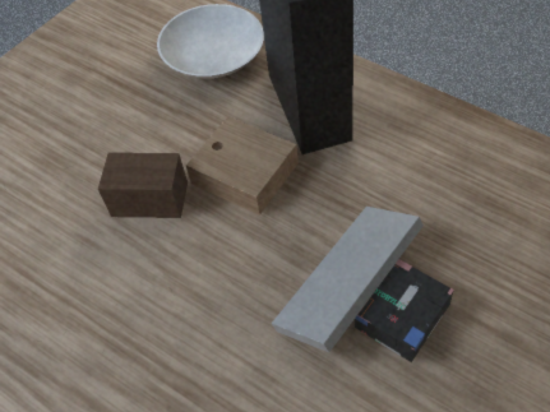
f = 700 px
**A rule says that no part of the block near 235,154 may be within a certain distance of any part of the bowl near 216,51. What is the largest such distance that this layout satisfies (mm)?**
76 millimetres

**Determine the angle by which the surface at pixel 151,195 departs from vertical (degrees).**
2 degrees

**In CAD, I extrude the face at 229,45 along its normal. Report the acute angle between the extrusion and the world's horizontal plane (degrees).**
89 degrees

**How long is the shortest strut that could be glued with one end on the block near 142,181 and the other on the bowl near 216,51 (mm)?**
142 millimetres

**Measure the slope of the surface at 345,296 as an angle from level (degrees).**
26 degrees

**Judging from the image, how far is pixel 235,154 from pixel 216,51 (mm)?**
210 millimetres

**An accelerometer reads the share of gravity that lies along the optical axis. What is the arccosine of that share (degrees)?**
36 degrees

